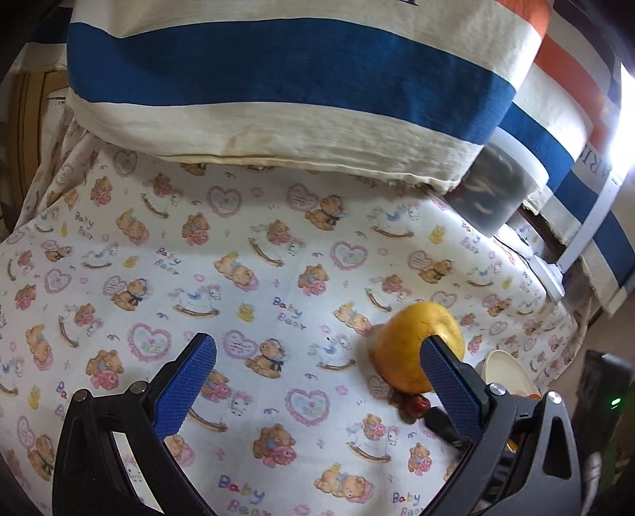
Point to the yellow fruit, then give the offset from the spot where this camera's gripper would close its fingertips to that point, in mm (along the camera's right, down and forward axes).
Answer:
[412, 341], offset (79, 28, 51)

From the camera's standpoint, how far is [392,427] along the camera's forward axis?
174 mm

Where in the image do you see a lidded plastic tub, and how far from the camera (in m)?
(498, 195), 0.193 m

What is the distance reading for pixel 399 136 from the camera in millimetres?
137

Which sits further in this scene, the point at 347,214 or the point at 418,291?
the point at 418,291

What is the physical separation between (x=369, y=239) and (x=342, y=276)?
0.050 m

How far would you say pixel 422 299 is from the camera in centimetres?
26.4

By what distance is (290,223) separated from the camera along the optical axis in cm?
22.4

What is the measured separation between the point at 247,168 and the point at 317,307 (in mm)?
150

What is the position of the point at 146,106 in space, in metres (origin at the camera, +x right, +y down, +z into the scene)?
(-0.112, -0.105, 0.106)

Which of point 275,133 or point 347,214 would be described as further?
point 347,214

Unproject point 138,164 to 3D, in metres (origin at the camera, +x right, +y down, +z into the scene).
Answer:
(-0.183, -0.104, 0.187)

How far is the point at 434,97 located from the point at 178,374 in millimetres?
206

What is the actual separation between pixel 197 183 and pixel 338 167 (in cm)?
13.8

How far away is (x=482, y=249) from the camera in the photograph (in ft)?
0.703

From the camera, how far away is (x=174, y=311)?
0.577 ft

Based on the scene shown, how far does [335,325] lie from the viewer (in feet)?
0.794

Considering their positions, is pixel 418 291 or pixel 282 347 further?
pixel 418 291

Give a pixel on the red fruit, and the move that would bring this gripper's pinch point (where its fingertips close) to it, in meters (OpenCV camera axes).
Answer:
(416,402), offset (0.092, 0.090, 0.052)

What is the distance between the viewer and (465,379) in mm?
68
